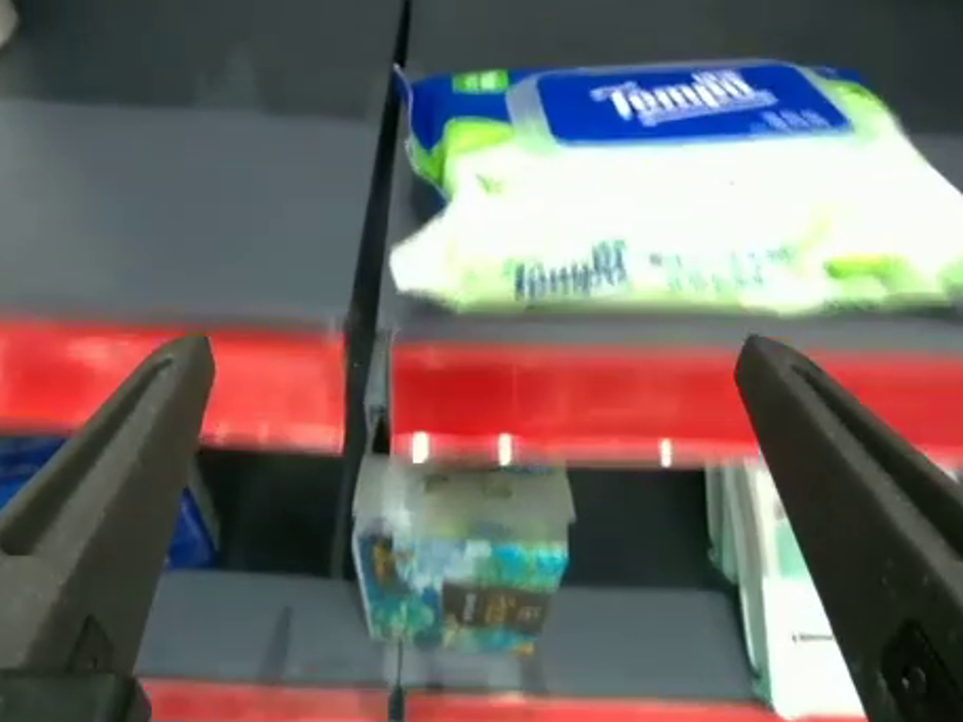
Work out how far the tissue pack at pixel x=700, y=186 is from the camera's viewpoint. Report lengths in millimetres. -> Roughly 220 millimetres from the viewpoint.
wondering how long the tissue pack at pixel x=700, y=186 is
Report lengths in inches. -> It measures roughly 6.7 inches.
